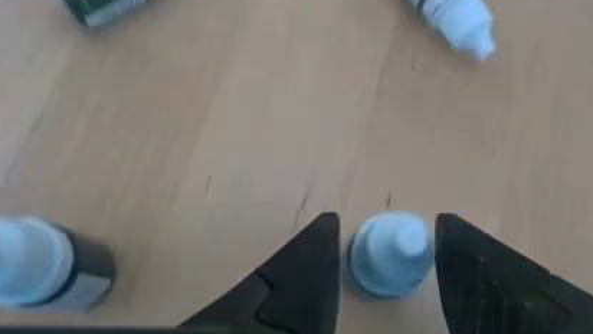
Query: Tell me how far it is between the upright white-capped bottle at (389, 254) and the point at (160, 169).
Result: 70 millimeters
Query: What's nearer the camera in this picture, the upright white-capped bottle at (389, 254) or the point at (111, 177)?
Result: the upright white-capped bottle at (389, 254)
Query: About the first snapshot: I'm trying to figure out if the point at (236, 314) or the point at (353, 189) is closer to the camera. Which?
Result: the point at (236, 314)
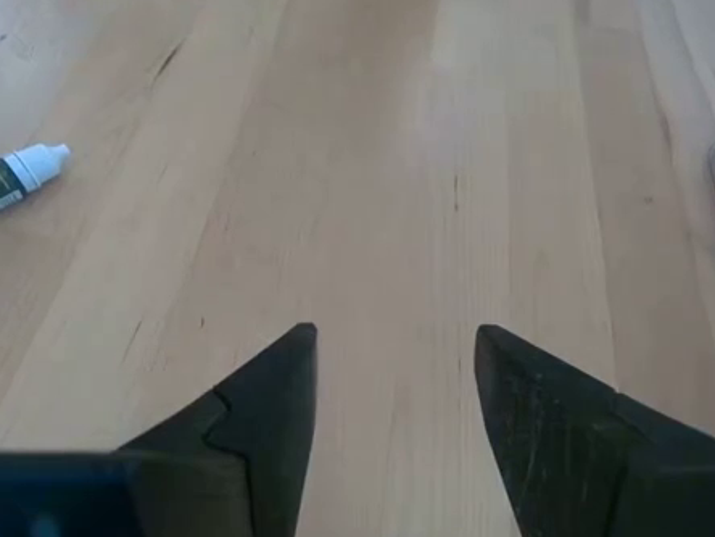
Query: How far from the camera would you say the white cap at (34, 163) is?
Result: 217 millimeters
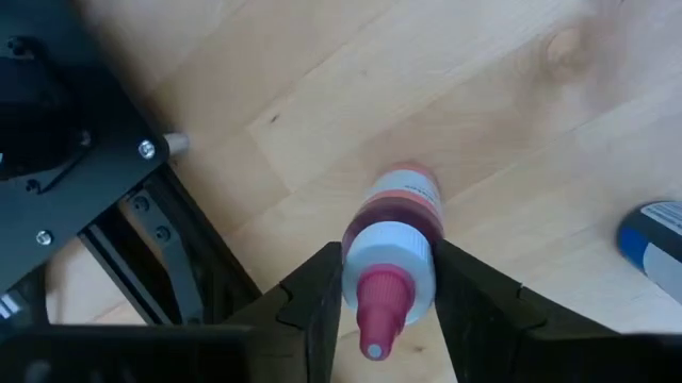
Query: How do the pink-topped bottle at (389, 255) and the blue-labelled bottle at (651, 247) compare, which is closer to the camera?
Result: the pink-topped bottle
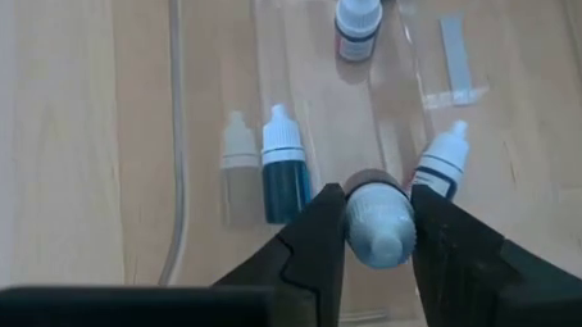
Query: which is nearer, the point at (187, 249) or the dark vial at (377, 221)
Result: the dark vial at (377, 221)
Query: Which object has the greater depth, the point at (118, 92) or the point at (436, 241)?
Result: the point at (118, 92)
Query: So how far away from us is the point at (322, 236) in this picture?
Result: 76 millimeters
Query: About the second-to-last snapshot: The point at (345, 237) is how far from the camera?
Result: 108 millimeters
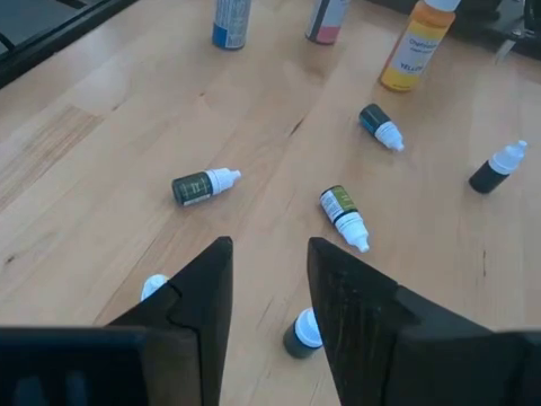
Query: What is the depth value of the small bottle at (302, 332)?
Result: 185 millimeters
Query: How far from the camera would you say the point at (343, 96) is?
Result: 352 millimeters
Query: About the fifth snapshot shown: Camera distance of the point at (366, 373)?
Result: 74 millimeters
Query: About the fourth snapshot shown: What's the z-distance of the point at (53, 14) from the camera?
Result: 199 millimeters
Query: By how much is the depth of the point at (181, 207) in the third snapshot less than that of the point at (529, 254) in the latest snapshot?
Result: 82 millimeters
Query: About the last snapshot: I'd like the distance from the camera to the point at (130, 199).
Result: 238 millimeters
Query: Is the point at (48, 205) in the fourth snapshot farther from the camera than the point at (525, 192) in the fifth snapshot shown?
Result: no
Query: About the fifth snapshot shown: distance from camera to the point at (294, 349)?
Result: 196 millimeters
